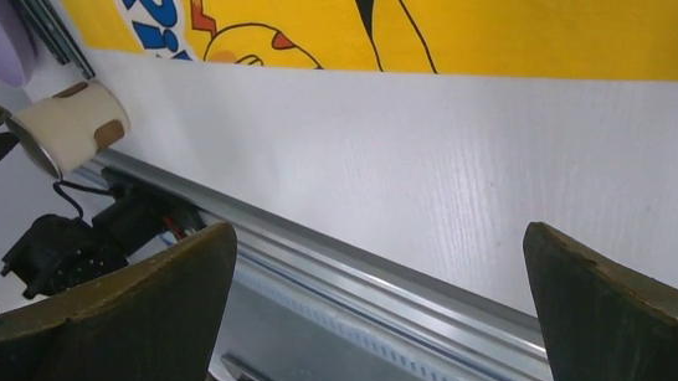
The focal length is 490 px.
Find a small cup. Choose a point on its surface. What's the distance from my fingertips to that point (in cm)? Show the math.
Where the fingertips would meet: at (378, 229), depth: about 14.9 cm
Small cup: at (63, 128), depth: about 45.5 cm
Ahead = object depth - fingertip depth = 45.5 - 14.9 = 30.6 cm
Right of the fingertips: about -30.6 cm
Down from the fingertips: about -5.3 cm
Distance = sqrt(ahead^2 + right^2 + down^2) = sqrt(30.6^2 + (-30.6)^2 + (-5.3)^2) = 43.6 cm
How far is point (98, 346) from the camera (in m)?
0.078
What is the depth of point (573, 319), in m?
0.112
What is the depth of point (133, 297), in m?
0.088
